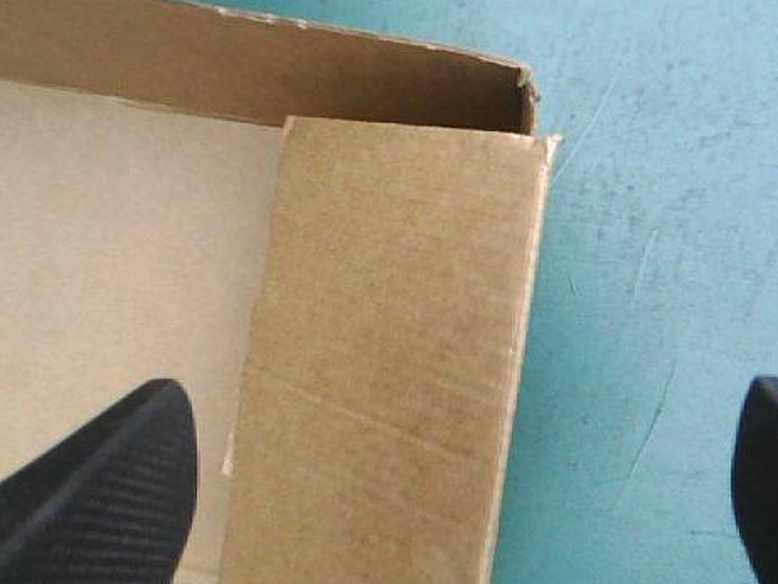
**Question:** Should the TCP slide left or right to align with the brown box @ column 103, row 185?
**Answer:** Left

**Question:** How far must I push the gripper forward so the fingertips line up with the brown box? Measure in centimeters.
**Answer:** About 20.9 cm

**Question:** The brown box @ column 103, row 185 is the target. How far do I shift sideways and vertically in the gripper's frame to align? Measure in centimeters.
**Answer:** 13.9 cm left; 3.1 cm down

